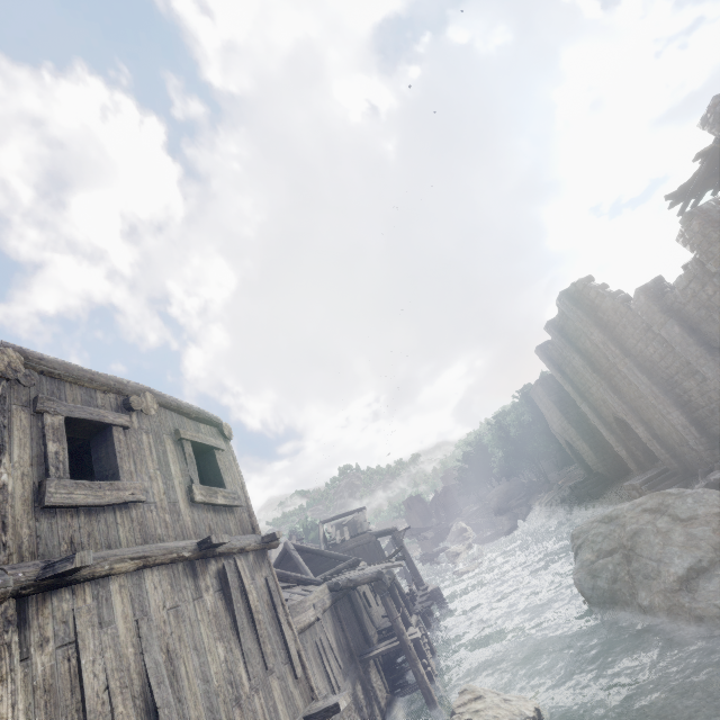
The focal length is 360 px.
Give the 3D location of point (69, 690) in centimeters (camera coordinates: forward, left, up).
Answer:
(317, 256, -291)

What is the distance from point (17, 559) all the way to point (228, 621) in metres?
3.01

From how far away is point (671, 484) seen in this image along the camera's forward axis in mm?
21812

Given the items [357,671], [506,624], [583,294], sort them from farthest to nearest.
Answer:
1. [583,294]
2. [506,624]
3. [357,671]

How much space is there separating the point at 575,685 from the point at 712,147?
72.7 ft

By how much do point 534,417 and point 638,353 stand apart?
27.6 metres

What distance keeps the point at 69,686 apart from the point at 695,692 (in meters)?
13.6

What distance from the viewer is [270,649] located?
5699mm

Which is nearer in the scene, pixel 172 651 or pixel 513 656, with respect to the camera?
pixel 172 651

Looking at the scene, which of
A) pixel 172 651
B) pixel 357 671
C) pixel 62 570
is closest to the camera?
pixel 62 570

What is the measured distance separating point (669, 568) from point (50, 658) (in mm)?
15658

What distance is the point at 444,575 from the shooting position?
132ft

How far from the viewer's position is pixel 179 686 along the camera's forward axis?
160 inches

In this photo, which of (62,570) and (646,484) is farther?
(646,484)

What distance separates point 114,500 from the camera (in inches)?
182

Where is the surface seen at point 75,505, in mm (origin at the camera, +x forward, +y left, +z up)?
(4152, 3276, -1680)

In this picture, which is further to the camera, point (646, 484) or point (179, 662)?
point (646, 484)

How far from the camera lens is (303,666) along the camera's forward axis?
6.25m

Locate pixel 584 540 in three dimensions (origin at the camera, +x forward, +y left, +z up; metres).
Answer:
(16.02, -9.98, -8.03)

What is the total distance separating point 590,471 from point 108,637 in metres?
42.8

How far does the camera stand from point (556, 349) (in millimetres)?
29688

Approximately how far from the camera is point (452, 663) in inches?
687

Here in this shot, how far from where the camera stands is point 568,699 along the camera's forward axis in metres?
11.2
